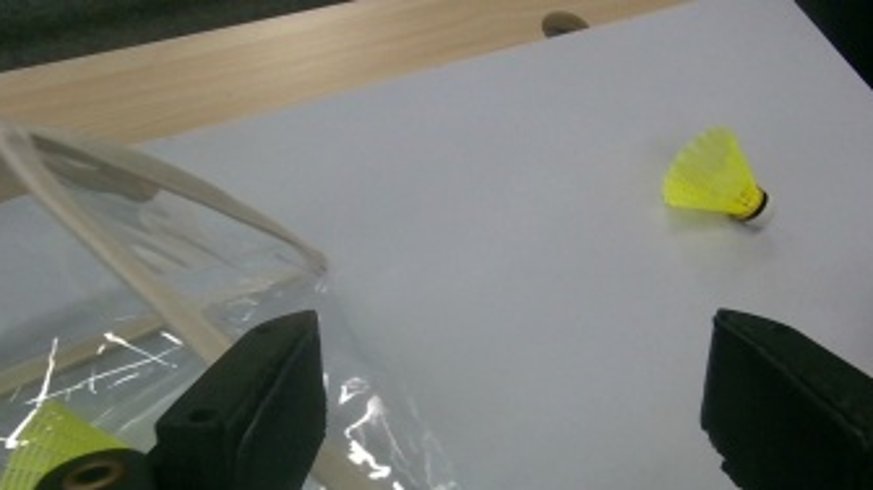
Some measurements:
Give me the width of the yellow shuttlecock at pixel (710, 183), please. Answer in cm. About 6.0 centimeters.
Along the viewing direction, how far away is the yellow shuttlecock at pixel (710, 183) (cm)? About 40.7 centimeters.
